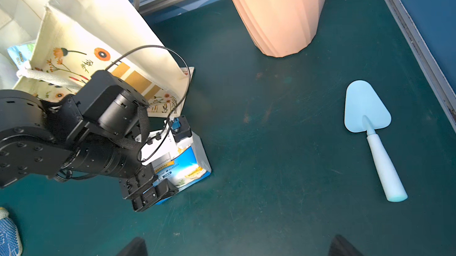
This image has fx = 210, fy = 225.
lateral move to align with the blue-and-white tissue pack near [189, 166] (centimeters): left 7.8
jaw tips to the blue-and-white tissue pack near [189, 166] forward along the gripper's pointing direction (centimeters): 23.8
